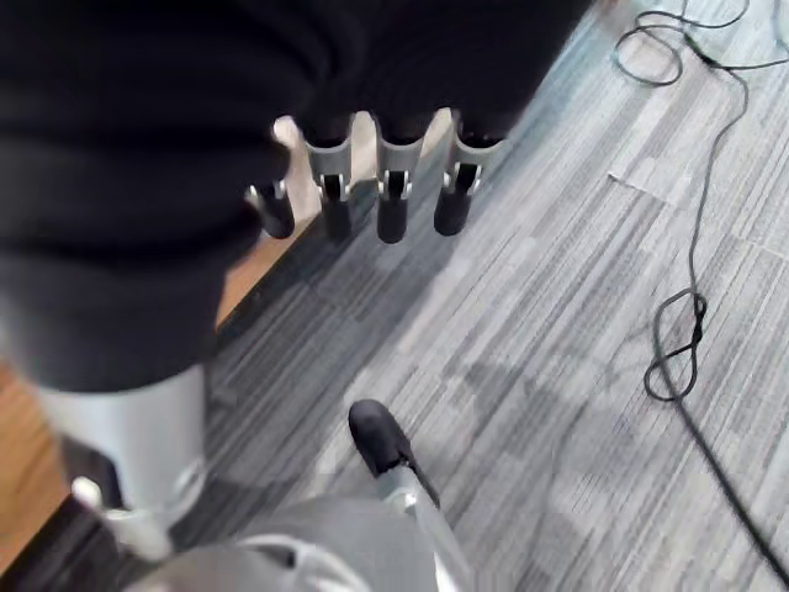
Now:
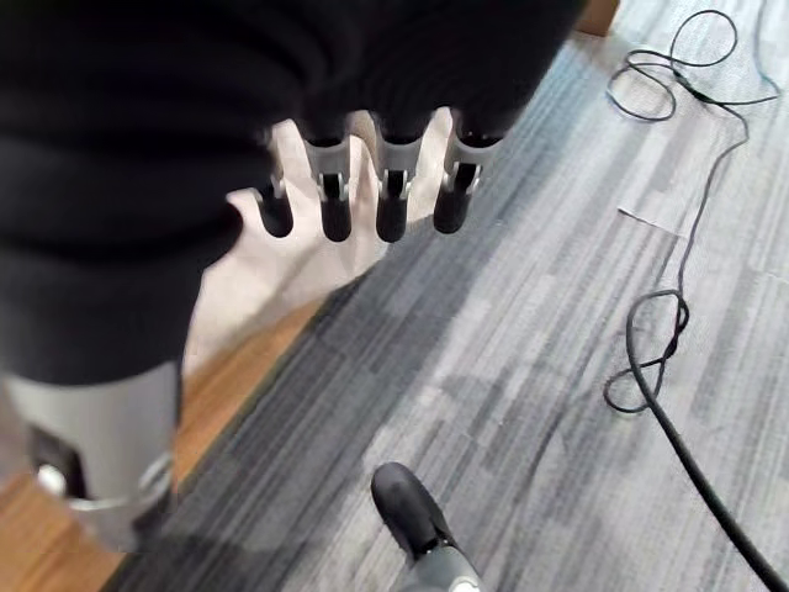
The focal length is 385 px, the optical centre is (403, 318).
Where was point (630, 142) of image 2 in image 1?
on the gripper
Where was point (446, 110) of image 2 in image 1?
on the gripper
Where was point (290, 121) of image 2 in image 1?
on the gripper
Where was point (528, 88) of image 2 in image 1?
on the gripper
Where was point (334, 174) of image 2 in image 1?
on the gripper
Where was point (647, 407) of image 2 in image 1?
on the gripper
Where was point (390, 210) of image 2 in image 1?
on the gripper
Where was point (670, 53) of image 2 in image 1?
on the gripper
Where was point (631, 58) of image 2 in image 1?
on the gripper
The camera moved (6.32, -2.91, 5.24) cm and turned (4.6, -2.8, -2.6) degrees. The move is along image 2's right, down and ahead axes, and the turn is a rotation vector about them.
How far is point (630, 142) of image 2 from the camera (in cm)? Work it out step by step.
Match in image 1: it moves with the camera, so can't triangulate
Depth by eye ~ 5.2 cm
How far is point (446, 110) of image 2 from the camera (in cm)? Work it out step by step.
Match in image 1: it moves with the camera, so can't triangulate
Depth by eye ~ 7.6 cm
